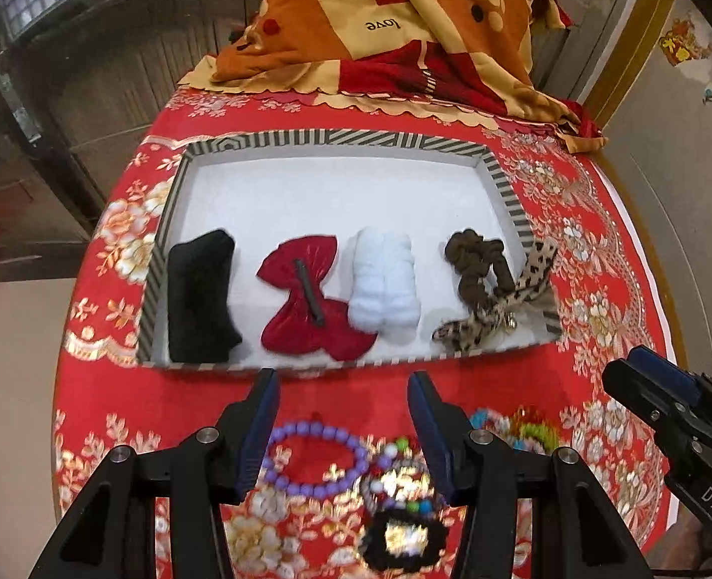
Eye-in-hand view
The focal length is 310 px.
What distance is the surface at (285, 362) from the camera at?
214 millimetres
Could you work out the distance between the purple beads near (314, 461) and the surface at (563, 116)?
665 millimetres
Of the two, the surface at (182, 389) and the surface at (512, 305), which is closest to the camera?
the surface at (182, 389)
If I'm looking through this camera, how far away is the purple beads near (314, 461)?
190 millimetres
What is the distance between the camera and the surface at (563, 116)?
423 millimetres
